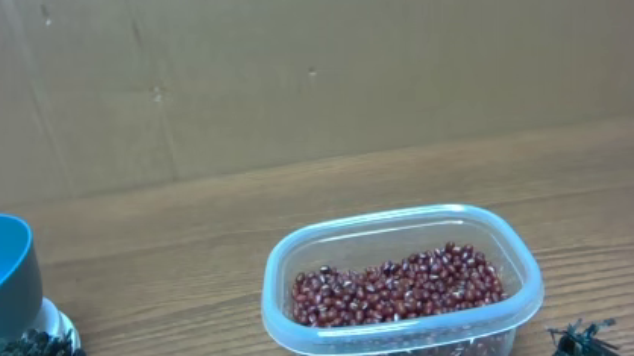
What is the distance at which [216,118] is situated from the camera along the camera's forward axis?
0.61 m

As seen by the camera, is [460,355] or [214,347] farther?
[214,347]

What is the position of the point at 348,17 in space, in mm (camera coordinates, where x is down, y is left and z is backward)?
(-185, -36, -567)

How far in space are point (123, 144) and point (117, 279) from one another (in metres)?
0.22

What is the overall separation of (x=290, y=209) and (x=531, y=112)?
335mm

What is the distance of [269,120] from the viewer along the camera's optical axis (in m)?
0.61

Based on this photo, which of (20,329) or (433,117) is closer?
(20,329)

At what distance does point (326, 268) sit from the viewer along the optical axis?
34.8cm

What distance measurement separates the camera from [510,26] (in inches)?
22.72

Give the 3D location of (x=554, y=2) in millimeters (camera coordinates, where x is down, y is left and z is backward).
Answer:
(-204, -274, -567)

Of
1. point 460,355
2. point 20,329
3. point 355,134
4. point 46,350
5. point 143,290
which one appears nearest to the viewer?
point 46,350

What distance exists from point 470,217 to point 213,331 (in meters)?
0.21

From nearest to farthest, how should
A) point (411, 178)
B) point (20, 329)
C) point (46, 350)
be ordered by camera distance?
point (46, 350) → point (20, 329) → point (411, 178)

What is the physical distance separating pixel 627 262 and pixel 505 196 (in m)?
0.13

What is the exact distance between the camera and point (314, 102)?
60.7 cm

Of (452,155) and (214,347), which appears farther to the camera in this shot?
(452,155)

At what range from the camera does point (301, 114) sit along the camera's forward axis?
24.11 inches

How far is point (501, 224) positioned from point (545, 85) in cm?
36.6

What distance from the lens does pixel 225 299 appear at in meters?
0.41

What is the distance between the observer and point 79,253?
0.51 metres

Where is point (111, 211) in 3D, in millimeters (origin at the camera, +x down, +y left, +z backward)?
(40, 248, -592)

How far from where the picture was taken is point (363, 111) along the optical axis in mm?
614

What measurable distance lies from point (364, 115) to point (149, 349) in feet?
1.22
